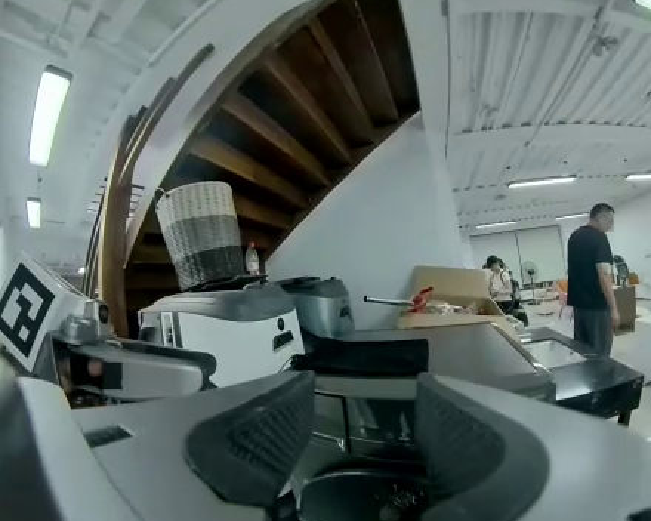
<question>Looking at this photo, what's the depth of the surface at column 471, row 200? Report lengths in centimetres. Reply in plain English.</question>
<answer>In camera coordinates, the surface at column 471, row 200 has a depth of 390.3cm.</answer>
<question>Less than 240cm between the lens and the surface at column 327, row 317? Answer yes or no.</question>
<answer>Yes.</answer>
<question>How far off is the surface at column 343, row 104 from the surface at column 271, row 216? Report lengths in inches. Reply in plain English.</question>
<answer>Going straight from the surface at column 271, row 216 to the surface at column 343, row 104 covers 42.1in.</answer>
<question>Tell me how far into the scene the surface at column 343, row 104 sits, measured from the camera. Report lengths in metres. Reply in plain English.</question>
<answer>The surface at column 343, row 104 appears at a camera distance of 1.375m.</answer>
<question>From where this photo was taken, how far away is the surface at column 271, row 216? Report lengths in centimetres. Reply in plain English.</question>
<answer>The camera is separated from the surface at column 271, row 216 by 194.7cm.</answer>
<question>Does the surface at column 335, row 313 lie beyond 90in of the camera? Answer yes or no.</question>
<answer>No.</answer>
